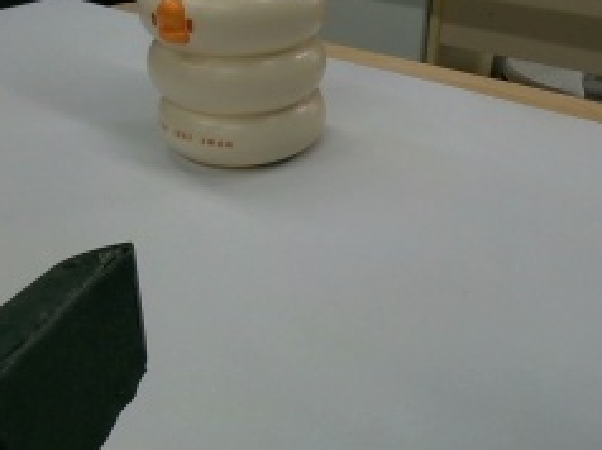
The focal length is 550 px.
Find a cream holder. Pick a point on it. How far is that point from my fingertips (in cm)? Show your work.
Where the fingertips would meet: pixel (386, 261), depth ≈ 11.2 cm
Cream holder: pixel (239, 51), depth ≈ 27.7 cm
Ahead = object depth - fingertip depth = 27.7 - 11.2 = 16.5 cm
Right of the fingertips ≈ -6.1 cm
Down from the fingertips ≈ -9.6 cm
Total distance = √(ahead² + right² + down²) = √(16.5² + (-6.1)² + (-9.6)²) = 20.0 cm
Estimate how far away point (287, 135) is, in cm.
31.4
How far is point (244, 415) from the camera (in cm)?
18.4
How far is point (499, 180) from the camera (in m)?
0.32
